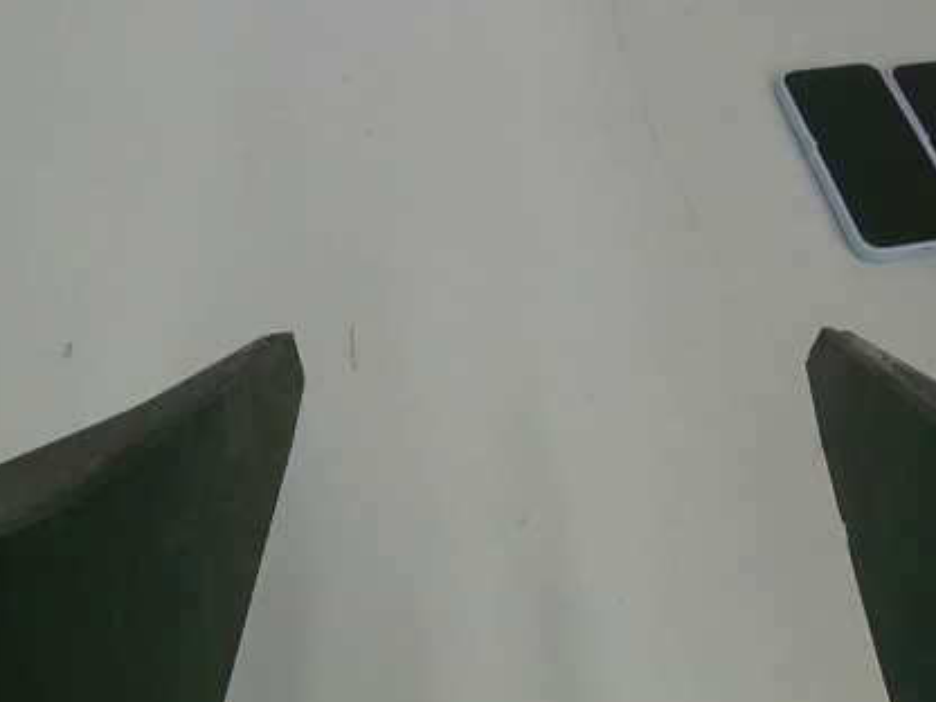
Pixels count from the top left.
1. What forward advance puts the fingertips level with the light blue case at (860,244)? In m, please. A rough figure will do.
roughly 0.24 meters
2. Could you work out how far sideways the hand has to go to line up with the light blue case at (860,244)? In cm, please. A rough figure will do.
17 centimeters to the right
